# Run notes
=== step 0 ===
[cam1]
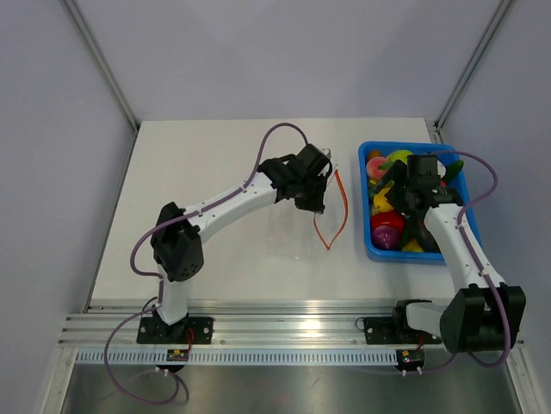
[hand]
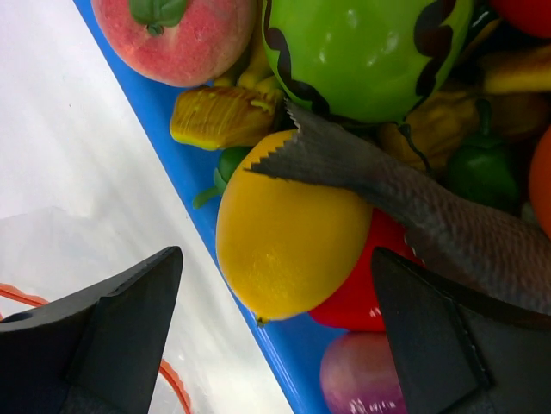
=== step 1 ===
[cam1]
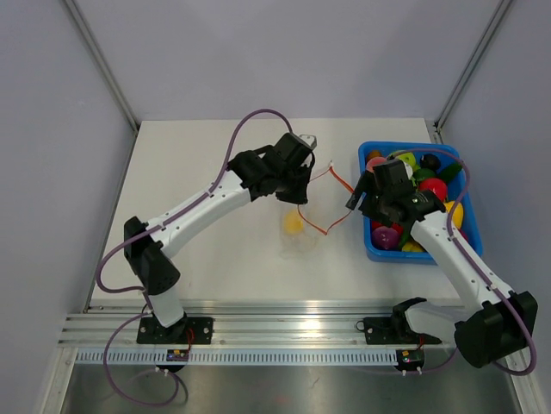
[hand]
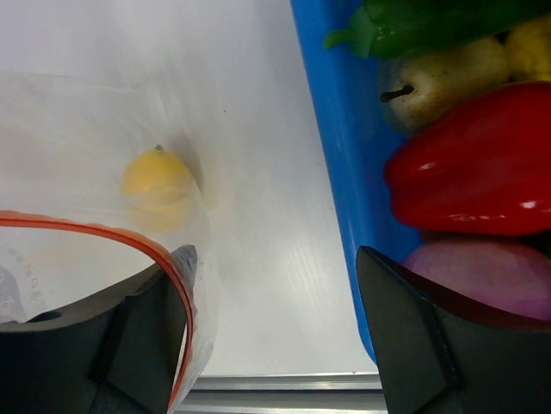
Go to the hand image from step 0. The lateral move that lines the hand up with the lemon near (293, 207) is 0.7 cm right.
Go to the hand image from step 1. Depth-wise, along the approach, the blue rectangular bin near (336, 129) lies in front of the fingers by 5.4 cm.
